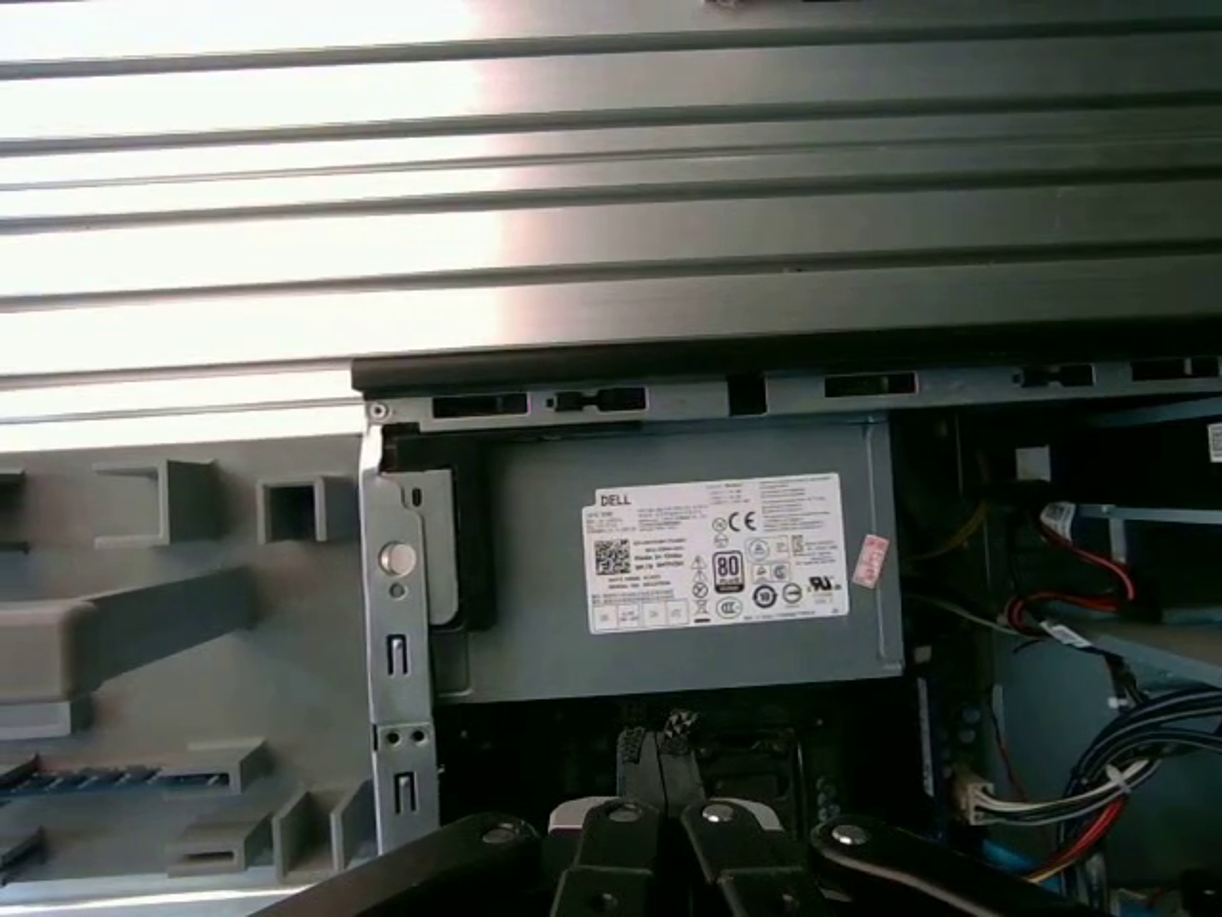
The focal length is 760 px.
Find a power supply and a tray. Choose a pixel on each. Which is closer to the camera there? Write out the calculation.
Power supply: pixel (671, 574), depth ≈ 22.4 cm
Tray: pixel (174, 631), depth ≈ 30.4 cm
Depths: 22.4 < 30.4
Closer to the camera: power supply
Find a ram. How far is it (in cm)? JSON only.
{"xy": [86, 778], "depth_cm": 35.9}
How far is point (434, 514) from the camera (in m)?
0.210
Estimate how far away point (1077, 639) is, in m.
0.292
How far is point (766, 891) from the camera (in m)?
0.083
